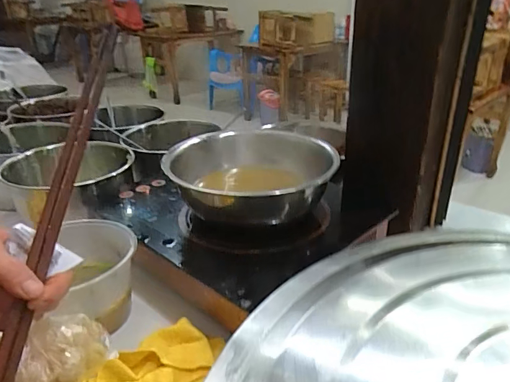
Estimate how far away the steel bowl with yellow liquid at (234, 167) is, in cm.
62.7
